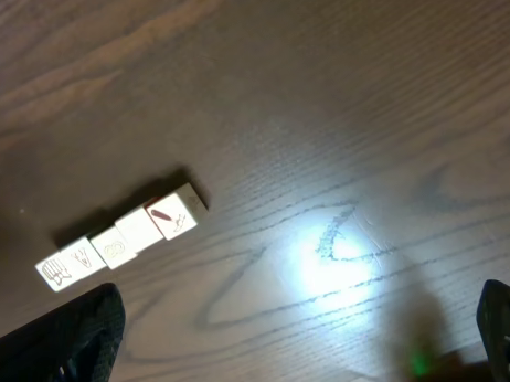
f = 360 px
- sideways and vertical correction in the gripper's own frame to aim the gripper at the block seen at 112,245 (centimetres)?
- left 14.7 cm, then down 9.5 cm
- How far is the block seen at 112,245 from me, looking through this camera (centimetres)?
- 28.7 cm
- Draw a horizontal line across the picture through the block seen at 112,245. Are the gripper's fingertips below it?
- yes
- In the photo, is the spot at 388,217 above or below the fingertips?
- above
